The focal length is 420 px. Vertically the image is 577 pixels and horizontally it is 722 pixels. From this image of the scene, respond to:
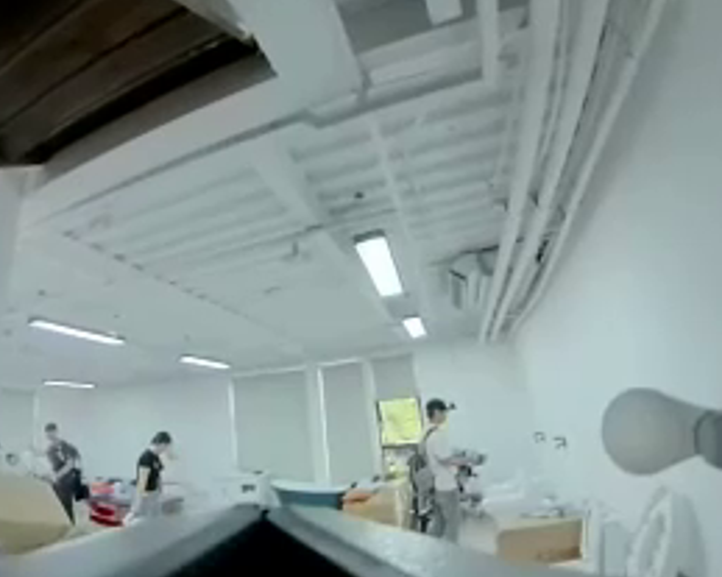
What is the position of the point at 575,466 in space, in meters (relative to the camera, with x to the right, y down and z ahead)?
(1.947, 1.540, 3.510)

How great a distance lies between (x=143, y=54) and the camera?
1.116 m

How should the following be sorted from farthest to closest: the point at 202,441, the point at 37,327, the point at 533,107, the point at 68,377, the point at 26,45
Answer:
the point at 202,441 → the point at 68,377 → the point at 37,327 → the point at 533,107 → the point at 26,45

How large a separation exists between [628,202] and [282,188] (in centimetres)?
176.2

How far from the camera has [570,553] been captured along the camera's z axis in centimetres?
253.6

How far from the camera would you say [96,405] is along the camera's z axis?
15.767ft

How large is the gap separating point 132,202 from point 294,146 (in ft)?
3.377

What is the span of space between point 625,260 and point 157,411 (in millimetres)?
5278

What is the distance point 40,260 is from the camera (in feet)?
8.308

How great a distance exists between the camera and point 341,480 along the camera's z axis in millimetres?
5253

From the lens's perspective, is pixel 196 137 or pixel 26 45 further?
pixel 196 137

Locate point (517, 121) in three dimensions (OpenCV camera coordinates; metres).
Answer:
(0.744, -0.769, 1.905)

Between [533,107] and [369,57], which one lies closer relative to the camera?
[369,57]

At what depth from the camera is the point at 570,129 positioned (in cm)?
168.5

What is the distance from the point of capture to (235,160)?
2.077m

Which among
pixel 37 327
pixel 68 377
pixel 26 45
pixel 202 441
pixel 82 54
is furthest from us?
pixel 202 441

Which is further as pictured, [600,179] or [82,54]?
[600,179]

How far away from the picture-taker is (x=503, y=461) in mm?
5130

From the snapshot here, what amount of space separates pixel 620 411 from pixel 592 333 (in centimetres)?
148.1

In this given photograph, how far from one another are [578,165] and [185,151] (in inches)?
74.66

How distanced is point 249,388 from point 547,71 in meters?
5.073

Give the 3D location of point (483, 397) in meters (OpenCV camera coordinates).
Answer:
(1.597, 1.375, 5.369)

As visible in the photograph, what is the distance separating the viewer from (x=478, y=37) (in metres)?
1.354
